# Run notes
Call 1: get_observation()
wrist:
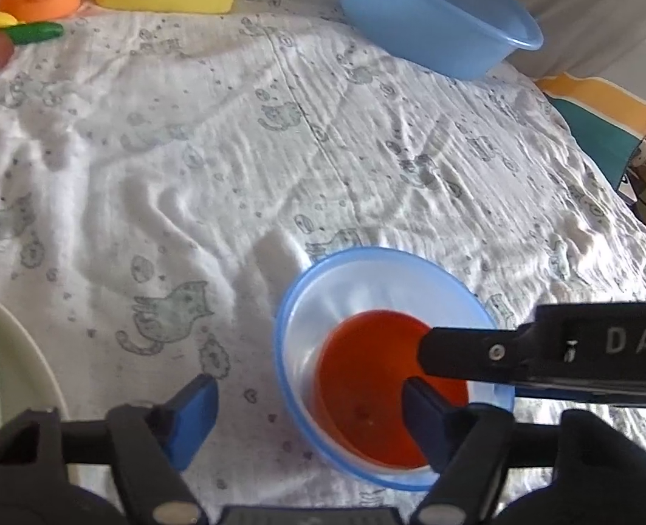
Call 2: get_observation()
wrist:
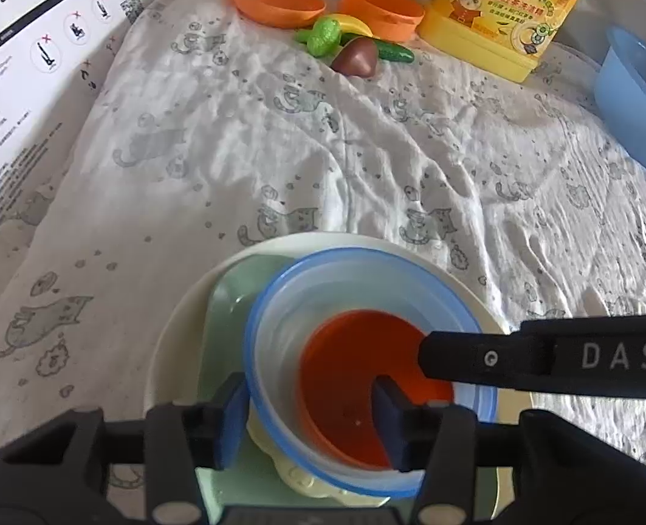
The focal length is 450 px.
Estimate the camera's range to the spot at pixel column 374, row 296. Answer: approx. 17.9 centimeters
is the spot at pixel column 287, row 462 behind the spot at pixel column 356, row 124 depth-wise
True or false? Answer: false
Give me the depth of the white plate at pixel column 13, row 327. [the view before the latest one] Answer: approx. 14.3 centimeters
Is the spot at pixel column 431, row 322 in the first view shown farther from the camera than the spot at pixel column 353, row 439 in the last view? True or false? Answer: true
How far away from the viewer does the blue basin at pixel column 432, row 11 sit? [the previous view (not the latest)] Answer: approx. 38.3 centimeters
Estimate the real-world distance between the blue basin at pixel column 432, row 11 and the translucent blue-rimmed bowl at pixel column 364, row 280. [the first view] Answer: approx. 33.5 centimeters
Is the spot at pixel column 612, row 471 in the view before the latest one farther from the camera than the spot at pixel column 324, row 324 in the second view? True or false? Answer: false
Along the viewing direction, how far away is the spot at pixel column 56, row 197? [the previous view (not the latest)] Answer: approx. 20.8 centimeters
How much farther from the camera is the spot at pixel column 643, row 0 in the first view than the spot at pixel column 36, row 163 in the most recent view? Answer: 23.2 centimeters
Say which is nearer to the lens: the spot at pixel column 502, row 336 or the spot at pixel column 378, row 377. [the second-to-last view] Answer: the spot at pixel column 502, row 336
